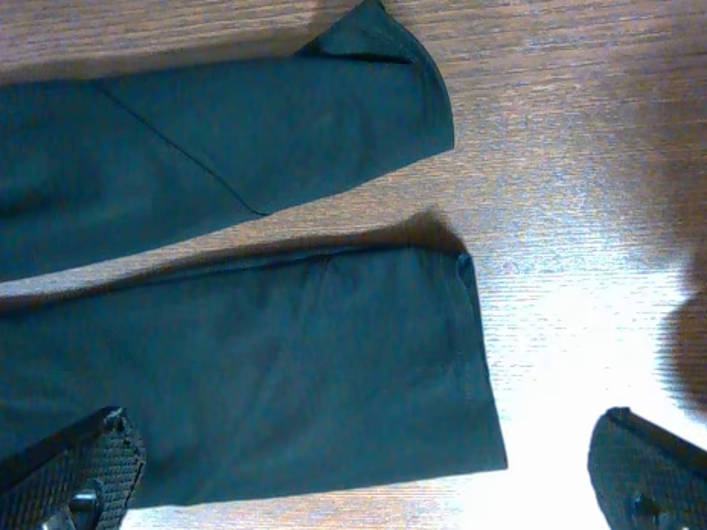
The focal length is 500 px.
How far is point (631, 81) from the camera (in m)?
0.20
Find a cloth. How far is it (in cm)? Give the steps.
Pixel: (51, 177)
Edge pixels: (136, 75), (172, 241)
Size in pixels = √((172 − 136)² + (241 − 75)²) = 170 px
Physical size ≈ 7.7 cm
Depth = focal length × physical size / size in pixels = 500 × 7.7 / 170 = 22.6 cm
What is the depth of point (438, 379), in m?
0.25
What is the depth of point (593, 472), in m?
0.10
